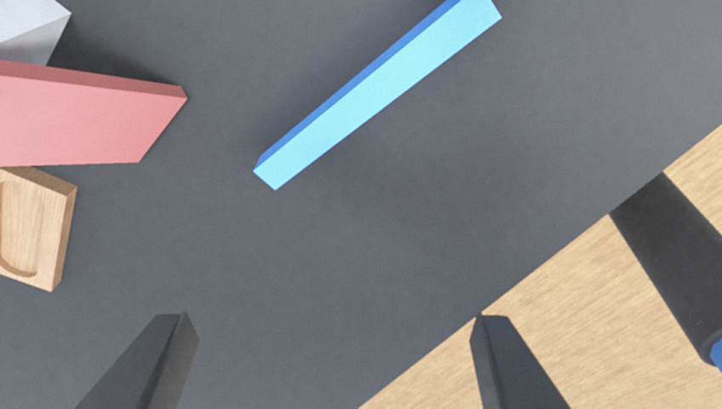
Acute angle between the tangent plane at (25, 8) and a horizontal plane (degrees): 90 deg
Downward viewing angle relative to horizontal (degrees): 52 deg
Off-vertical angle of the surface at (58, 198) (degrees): 89 deg
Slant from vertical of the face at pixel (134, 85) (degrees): 0 deg
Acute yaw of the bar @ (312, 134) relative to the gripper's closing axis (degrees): 40 deg
